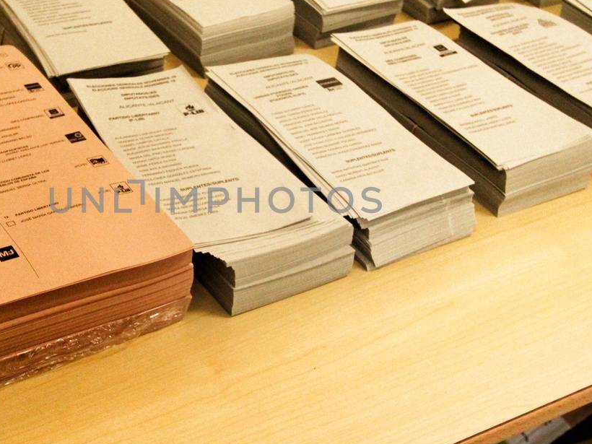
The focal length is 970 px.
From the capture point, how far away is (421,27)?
1330 mm

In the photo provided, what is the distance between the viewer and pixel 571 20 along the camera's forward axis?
1.50 meters

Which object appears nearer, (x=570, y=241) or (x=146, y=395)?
(x=146, y=395)

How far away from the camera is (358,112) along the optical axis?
114 cm

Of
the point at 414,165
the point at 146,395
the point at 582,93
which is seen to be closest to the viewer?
the point at 146,395

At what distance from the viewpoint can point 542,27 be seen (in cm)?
138

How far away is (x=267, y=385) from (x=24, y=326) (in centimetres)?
22

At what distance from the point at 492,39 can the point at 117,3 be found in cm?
50

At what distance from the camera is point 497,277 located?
1052 mm

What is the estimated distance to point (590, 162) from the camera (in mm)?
1209

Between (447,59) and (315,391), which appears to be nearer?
(315,391)

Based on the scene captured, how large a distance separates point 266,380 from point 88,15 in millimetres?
569

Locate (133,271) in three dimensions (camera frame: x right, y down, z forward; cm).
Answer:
(-14, 4, 84)

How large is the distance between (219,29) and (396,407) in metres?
0.56

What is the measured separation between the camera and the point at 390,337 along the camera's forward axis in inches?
37.4

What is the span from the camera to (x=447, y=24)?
4.92ft

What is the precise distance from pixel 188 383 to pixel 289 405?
3.6 inches

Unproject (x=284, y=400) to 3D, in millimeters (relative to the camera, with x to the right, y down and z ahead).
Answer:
(-10, 157, 860)

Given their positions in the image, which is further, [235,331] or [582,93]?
[582,93]

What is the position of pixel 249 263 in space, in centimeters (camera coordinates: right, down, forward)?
(-4, 4, 91)

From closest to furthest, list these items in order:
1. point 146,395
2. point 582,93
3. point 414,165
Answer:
1. point 146,395
2. point 414,165
3. point 582,93

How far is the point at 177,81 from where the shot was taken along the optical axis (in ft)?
3.74

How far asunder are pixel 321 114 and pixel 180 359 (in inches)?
14.7
